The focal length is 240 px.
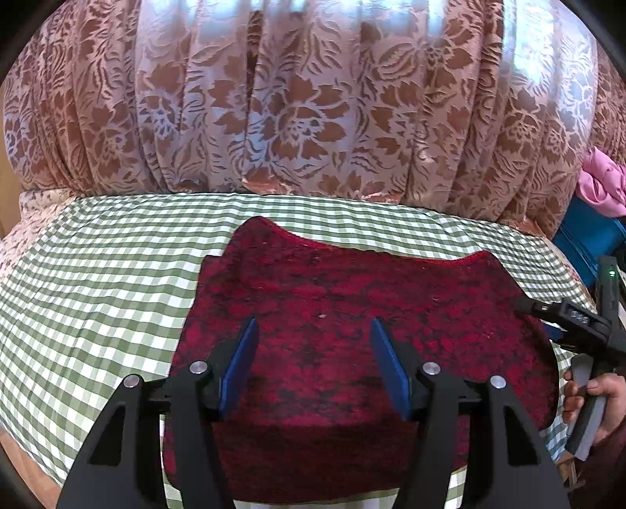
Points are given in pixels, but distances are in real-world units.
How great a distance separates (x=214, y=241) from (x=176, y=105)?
0.279 meters

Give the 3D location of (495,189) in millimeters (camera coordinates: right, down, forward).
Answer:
(491, -195, 487)

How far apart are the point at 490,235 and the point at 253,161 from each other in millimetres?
570

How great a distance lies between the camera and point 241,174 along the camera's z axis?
0.457m

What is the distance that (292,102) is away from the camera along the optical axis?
1.235 ft

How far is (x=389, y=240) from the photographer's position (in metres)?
0.390

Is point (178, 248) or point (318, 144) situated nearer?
point (178, 248)

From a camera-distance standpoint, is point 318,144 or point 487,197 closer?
point 318,144

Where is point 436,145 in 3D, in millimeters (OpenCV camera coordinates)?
(248, -235, 396)

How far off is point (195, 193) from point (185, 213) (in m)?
0.094

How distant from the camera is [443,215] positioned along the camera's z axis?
19.79 inches

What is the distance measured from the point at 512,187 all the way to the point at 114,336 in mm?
842

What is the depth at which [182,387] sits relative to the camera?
6.2cm

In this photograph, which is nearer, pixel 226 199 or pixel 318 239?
pixel 318 239

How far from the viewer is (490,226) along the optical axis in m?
0.513

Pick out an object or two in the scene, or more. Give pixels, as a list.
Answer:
- checked cloth (98, 294)
- red garment (352, 313)

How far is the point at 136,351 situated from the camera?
0.182 metres

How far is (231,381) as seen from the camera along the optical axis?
72mm
